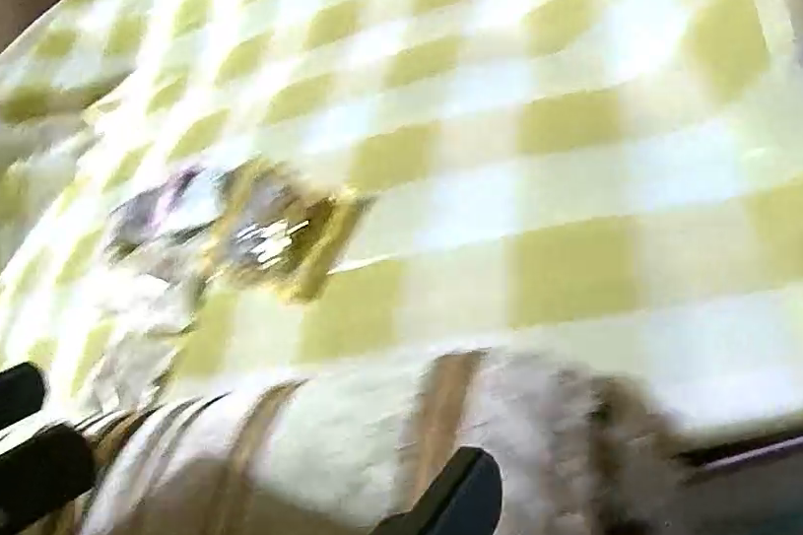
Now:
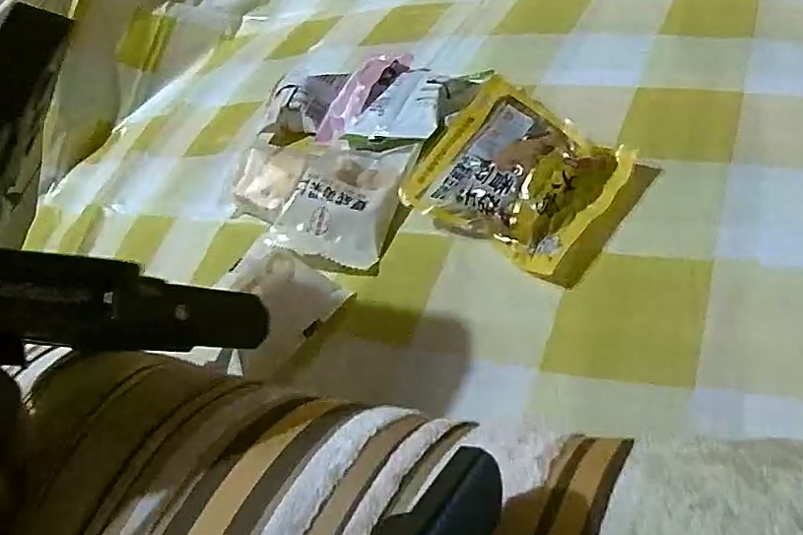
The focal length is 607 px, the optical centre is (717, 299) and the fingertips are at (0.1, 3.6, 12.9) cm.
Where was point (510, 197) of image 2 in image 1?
[267, 248]
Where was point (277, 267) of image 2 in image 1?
[129, 346]
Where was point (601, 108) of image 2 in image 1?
[335, 163]
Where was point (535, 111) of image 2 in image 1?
[285, 178]
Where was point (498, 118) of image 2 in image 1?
[258, 191]
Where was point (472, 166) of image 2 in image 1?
[242, 233]
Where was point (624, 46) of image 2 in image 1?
[357, 107]
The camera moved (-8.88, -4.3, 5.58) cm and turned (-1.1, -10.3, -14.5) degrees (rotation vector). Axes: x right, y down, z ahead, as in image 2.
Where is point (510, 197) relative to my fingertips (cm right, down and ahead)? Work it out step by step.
Same point in image 1: (267, 248)
Lens distortion: too large to triangulate
Estimated depth: about 23.3 cm
Right of the camera: about -8.4 cm
Down from the camera: about -4.1 cm
From the fingertips = (right, down, depth) - fingertips = (-8.4, -4.1, 23.3) - (0.1, 3.6, 12.9) = (-8.5, -7.7, 10.4) cm
Between the fingers? no
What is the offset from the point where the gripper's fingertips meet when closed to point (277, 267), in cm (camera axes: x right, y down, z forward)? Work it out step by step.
Same point in image 1: (129, 346)
Lens distortion: too large to triangulate
Estimated depth: about 21.6 cm
Right of the camera: about -19.5 cm
Down from the camera: about -1.4 cm
From the fingertips = (right, down, depth) - fingertips = (-19.5, -1.4, 21.6) - (0.1, 3.6, 12.9) = (-19.6, -5.0, 8.7) cm
Between the fingers? no
